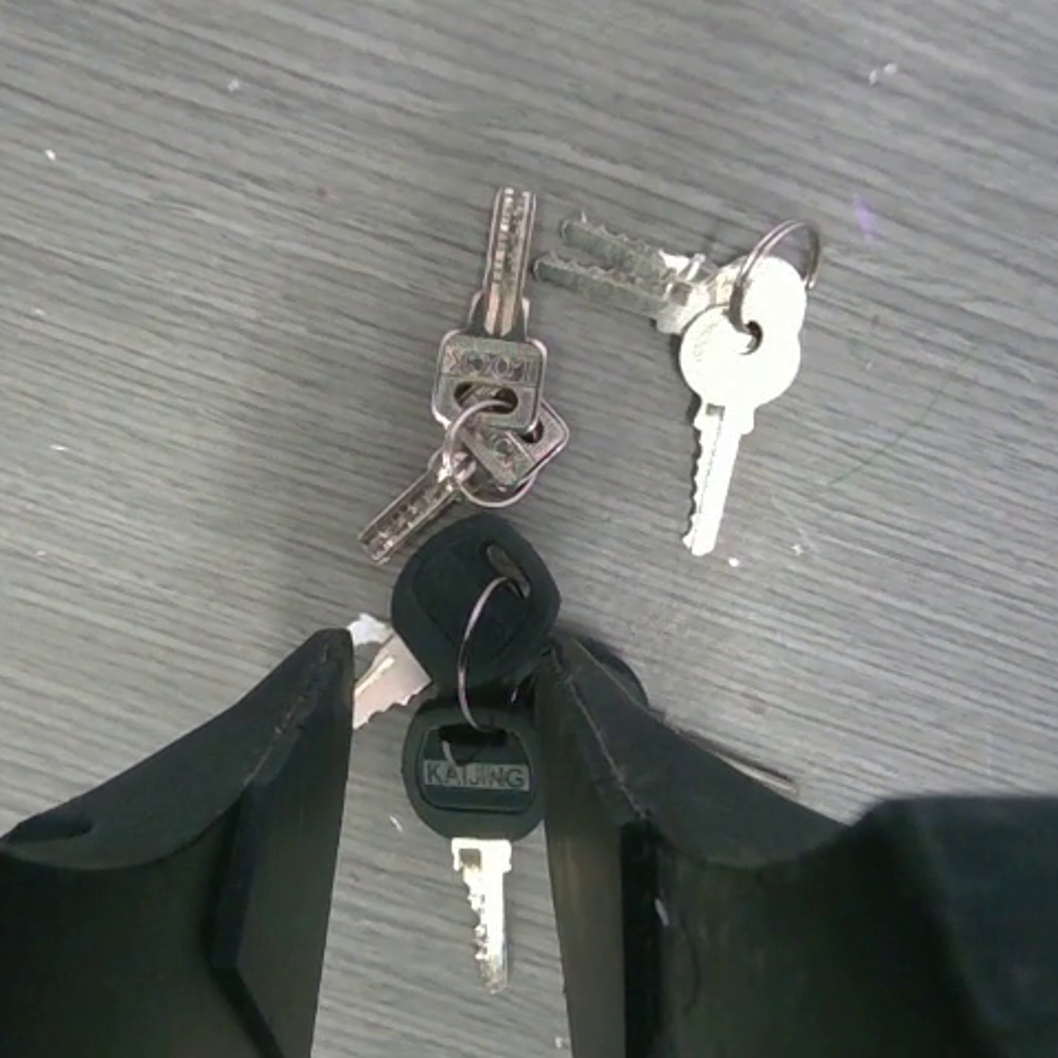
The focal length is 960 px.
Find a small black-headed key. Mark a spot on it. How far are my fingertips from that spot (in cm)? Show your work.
Where the fingertips would meet: pixel (438, 656), depth ≈ 14.9 cm
Small black-headed key: pixel (472, 574), depth ≈ 16.2 cm
Ahead = object depth - fingertip depth = 16.2 - 14.9 = 1.3 cm
Right of the fingertips ≈ 0.5 cm
Down from the fingertips ≈ -1.2 cm
Total distance = sqrt(ahead^2 + right^2 + down^2) = sqrt(1.3^2 + 0.5^2 + (-1.2)^2) = 1.8 cm
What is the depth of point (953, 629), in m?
0.176
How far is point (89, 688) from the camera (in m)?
0.175
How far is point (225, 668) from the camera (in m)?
0.174
